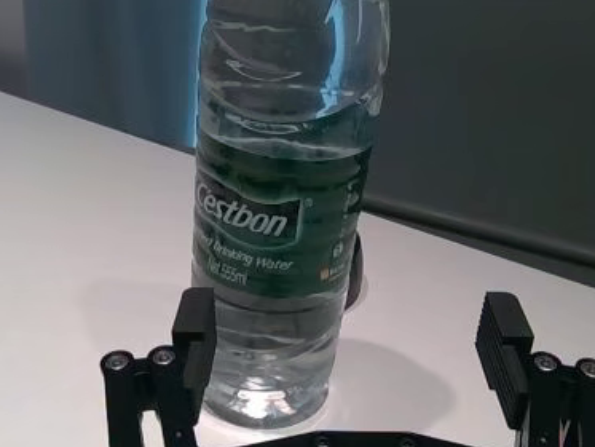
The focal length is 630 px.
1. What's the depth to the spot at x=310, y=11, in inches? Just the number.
7.0
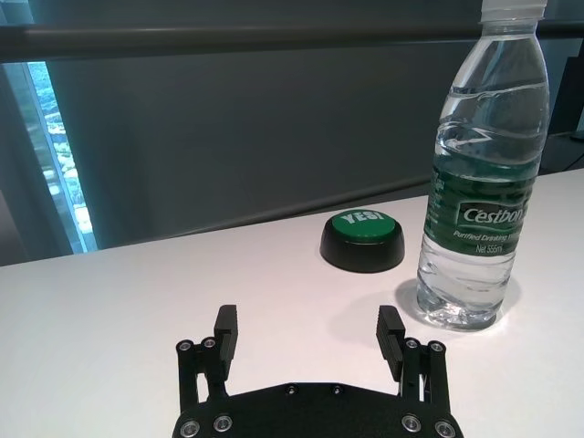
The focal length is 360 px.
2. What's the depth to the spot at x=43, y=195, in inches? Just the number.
22.0
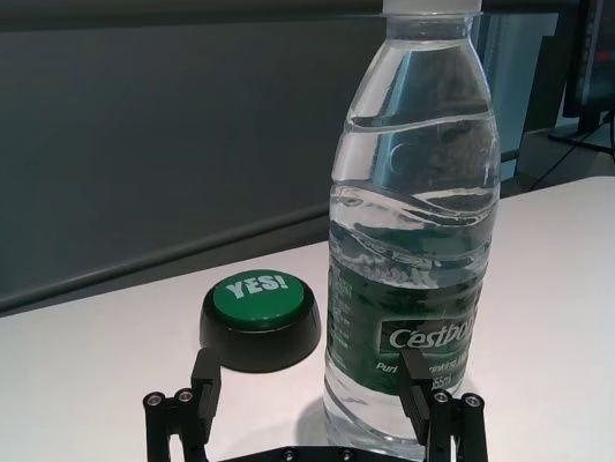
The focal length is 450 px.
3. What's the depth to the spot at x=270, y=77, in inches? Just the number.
28.6
